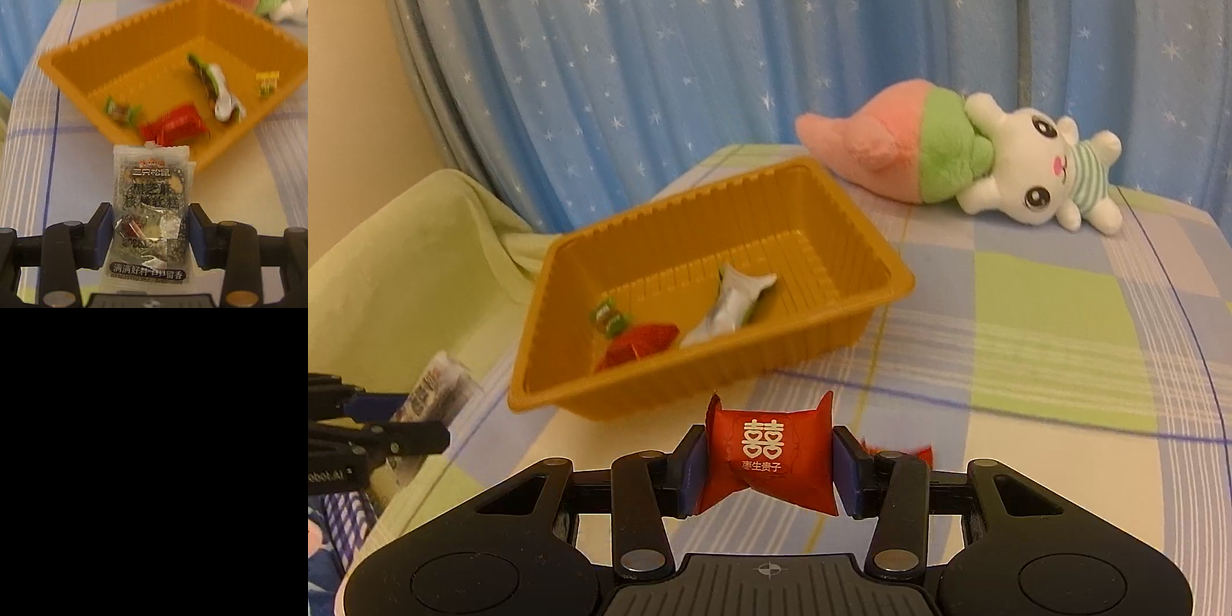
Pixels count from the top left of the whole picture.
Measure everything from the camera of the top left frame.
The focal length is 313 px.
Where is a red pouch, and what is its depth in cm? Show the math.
Location: (174, 129)
Edge pixels: (152, 141), (199, 115)
Apparent size = √((199 - 152)² + (141 - 115)²) = 54 px
Actual size ≈ 5.4 cm
Distance = focal length · actual size / apparent size = 313 · 5.4 / 54 = 31.3 cm
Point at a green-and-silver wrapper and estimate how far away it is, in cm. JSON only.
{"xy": [218, 87], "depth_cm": 34.8}
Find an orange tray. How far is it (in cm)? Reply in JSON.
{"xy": [201, 7], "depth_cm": 42.8}
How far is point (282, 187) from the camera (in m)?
0.293
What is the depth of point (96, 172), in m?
0.304
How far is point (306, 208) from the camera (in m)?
0.276
